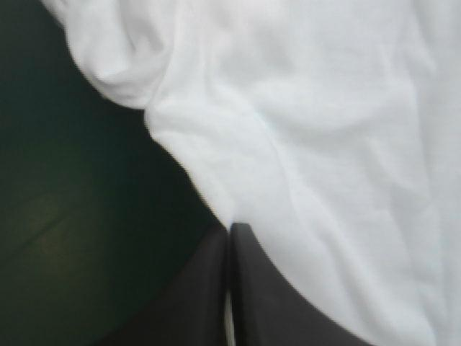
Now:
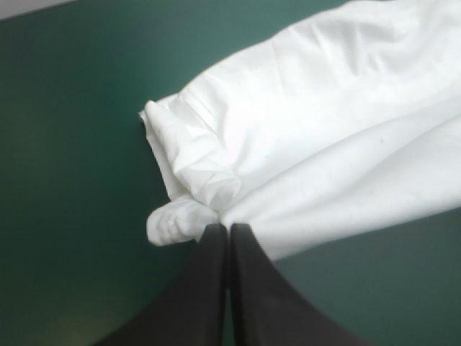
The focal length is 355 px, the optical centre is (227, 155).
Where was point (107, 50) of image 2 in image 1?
out of view
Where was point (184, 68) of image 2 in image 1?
out of view
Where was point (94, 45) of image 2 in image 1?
out of view
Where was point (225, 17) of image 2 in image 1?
out of view
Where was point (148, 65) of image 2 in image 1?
out of view
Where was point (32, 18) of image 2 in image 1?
out of view
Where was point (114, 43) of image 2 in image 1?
out of view
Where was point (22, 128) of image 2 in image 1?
out of view
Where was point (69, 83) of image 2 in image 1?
out of view
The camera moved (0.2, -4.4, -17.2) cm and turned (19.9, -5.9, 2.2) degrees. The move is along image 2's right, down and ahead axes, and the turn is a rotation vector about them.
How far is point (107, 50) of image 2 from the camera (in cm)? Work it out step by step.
Same point in image 1: out of view, so can't triangulate
Depth by eye ≈ 36.7 cm
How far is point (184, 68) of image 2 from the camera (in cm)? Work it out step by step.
Same point in image 1: out of view, so can't triangulate
Depth by eye ≈ 36.4 cm
